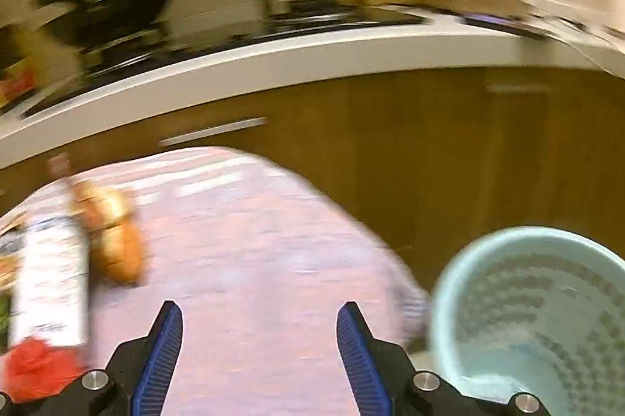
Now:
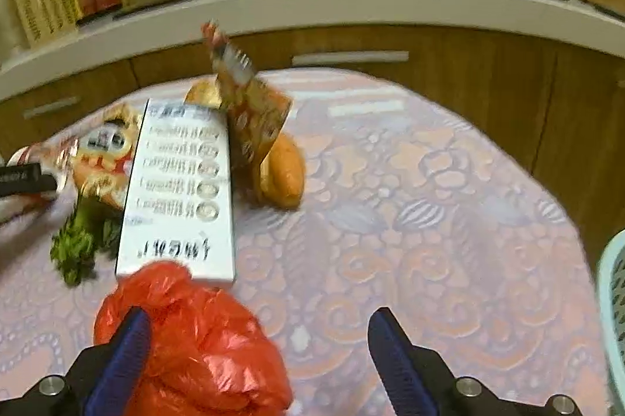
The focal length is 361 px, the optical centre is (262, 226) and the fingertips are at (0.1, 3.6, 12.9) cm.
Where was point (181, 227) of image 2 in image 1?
[51, 312]
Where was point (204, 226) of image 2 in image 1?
[66, 309]
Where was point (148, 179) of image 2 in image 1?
[31, 281]
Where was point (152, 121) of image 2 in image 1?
[34, 235]
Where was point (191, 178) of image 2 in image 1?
[60, 276]
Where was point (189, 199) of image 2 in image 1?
[57, 292]
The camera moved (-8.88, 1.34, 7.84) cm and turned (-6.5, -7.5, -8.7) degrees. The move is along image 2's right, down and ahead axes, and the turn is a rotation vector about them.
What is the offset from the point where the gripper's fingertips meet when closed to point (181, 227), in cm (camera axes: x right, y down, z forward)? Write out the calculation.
Match in image 1: (51, 312)
Lens distortion: too large to triangulate
Depth ≈ 16.8 cm
Right of the camera = (x − centre x) × depth ÷ focal length = (181 − 262) × 16.8 ÷ 361 = -3.8 cm
Down from the camera = (y − centre y) × depth ÷ focal length = (227 − 226) × 16.8 ÷ 361 = 0.0 cm
Offset = (right, down, depth) − fingertips = (-3.8, 0.0, 16.8) − (0.1, 3.6, 12.9) = (-3.9, -3.6, 3.9) cm
If I closed now, would that point be between the fingertips? no
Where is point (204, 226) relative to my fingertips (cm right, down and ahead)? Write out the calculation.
Match in image 1: (66, 309)
Lens distortion: too large to triangulate
Depth ≈ 17.2 cm
Right of the camera = (x − centre x) × depth ÷ focal length = (204 − 262) × 17.2 ÷ 361 = -2.8 cm
Down from the camera = (y − centre y) × depth ÷ focal length = (226 − 226) × 17.2 ÷ 361 = 0.0 cm
Offset = (right, down, depth) − fingertips = (-2.8, 0.0, 17.2) − (0.1, 3.6, 12.9) = (-2.9, -3.6, 4.3) cm
If I closed now, would that point be between the fingertips? no
